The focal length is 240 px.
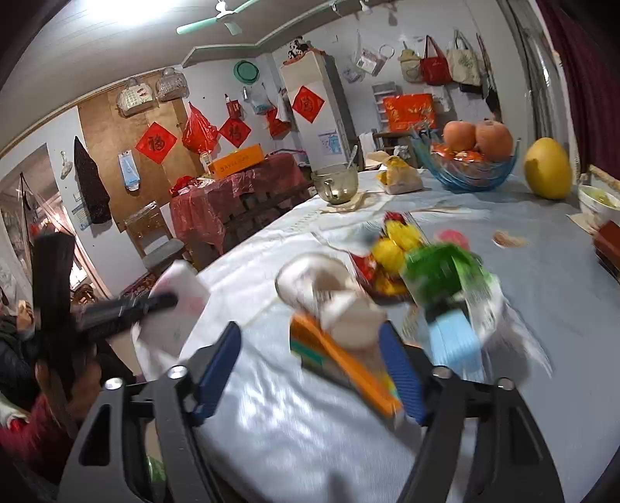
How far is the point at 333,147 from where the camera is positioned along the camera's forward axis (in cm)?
230.7

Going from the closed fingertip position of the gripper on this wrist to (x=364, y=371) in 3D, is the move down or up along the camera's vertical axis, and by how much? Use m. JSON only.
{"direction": "down", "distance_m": 0.029}

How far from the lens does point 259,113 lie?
2.504 m

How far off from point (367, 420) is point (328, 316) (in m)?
0.078

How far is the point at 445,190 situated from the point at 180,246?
6.187ft

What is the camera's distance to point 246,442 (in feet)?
0.437

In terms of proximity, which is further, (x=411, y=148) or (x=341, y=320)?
(x=411, y=148)

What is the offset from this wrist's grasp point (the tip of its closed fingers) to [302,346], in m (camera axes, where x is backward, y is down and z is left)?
(-0.042, 0.025, 0.008)

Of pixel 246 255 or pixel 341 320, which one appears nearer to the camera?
pixel 341 320

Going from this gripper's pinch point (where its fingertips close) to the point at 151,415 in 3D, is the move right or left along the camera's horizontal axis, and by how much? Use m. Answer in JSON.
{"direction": "left", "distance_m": 0.059}

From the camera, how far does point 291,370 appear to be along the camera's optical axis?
0.186 meters

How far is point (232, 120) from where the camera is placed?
2.266 meters

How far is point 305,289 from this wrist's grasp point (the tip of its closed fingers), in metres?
0.046

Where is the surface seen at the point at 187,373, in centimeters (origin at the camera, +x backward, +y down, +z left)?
(-7.0, 3.9, 4.5)

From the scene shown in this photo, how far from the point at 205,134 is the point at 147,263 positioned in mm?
1388

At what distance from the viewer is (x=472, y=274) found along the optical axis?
0.442 ft

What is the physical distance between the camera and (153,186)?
5.886 feet

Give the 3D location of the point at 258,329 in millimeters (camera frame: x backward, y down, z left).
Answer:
(-241, 69, 57)

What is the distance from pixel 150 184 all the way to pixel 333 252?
222.2cm

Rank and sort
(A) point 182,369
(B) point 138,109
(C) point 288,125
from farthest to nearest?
(C) point 288,125 → (B) point 138,109 → (A) point 182,369

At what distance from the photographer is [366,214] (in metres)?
0.417

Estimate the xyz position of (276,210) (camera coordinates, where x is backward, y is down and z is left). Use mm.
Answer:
(-2346, -540, 356)

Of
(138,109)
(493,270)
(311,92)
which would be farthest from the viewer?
(311,92)

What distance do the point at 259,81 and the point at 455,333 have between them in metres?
3.364

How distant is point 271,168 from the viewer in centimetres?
171.2

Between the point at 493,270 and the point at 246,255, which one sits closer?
the point at 493,270

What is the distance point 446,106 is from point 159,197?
2777 mm
